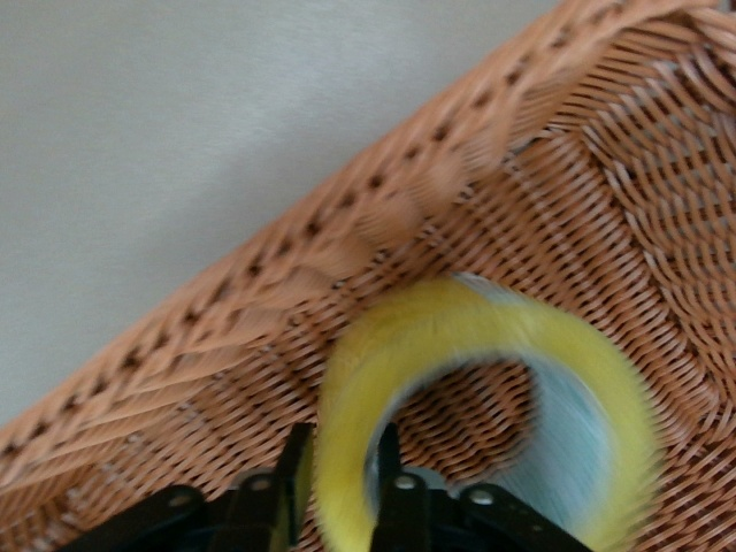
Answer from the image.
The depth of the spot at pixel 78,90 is 0.160 m.
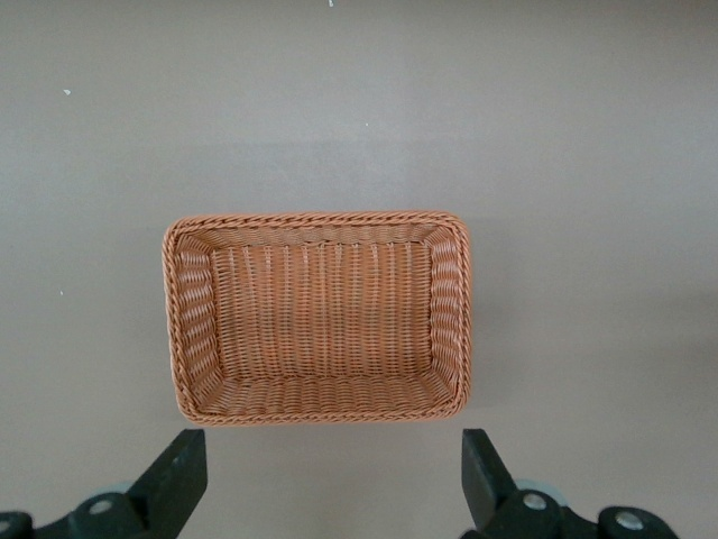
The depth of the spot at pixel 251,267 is 0.539 m.
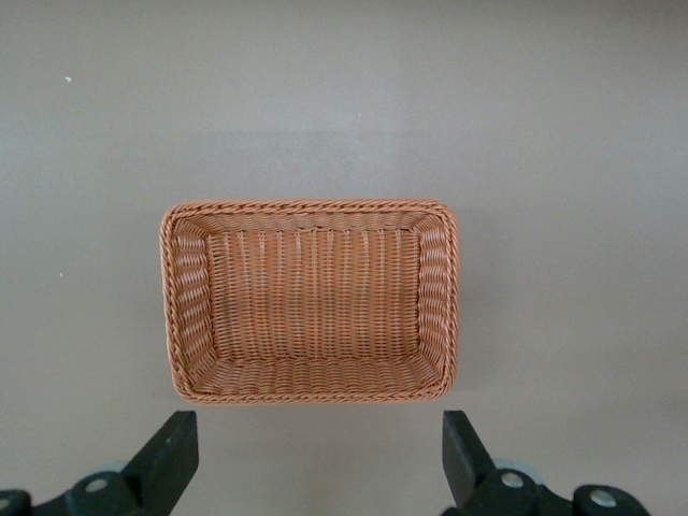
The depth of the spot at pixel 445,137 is 0.526 m.
